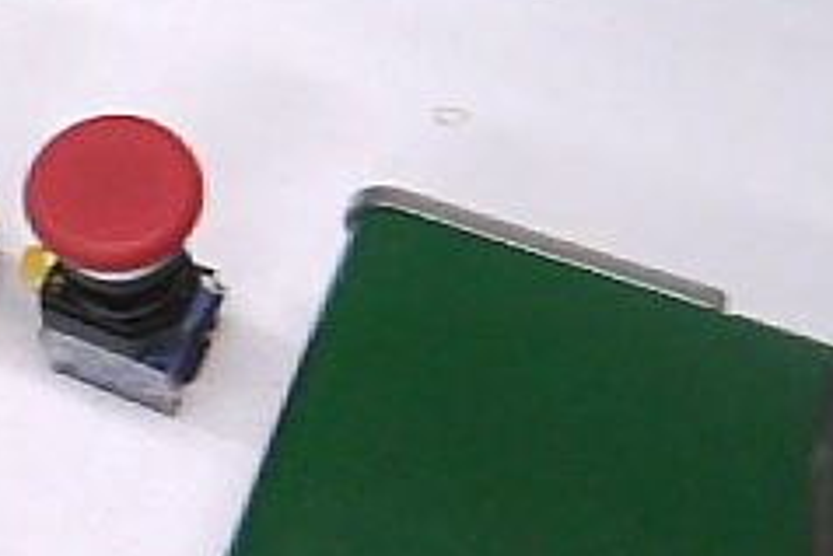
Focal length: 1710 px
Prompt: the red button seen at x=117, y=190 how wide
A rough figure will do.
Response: About 4 cm.

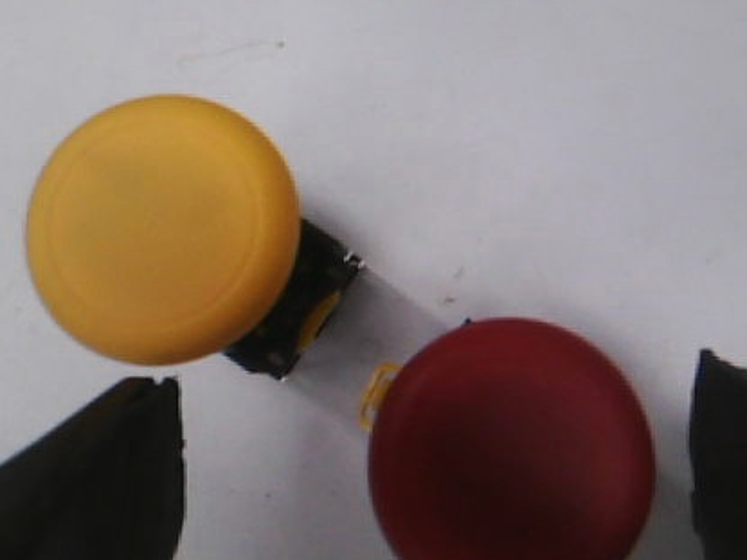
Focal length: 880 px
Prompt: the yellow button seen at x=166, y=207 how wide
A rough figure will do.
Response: About 4 cm.

